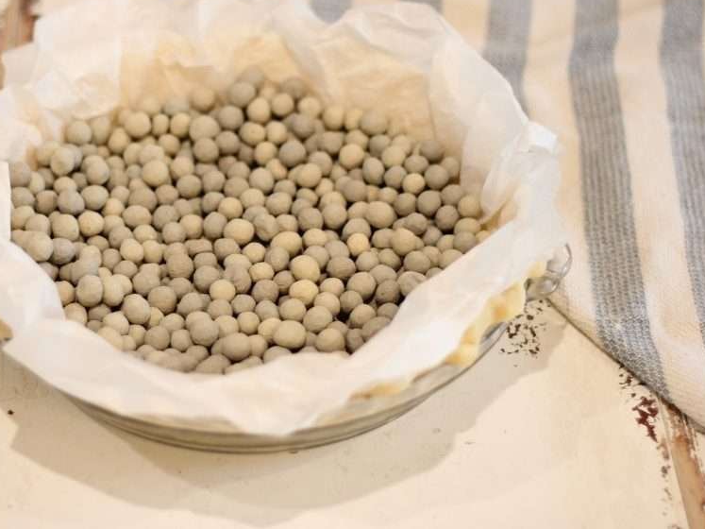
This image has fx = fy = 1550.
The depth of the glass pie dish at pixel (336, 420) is 56.6 cm.
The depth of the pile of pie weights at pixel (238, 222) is 67.6 cm.
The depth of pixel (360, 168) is 70.3 cm.
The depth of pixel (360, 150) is 69.8 cm.
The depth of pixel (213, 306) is 64.5 cm.
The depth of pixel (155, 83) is 72.5 cm.
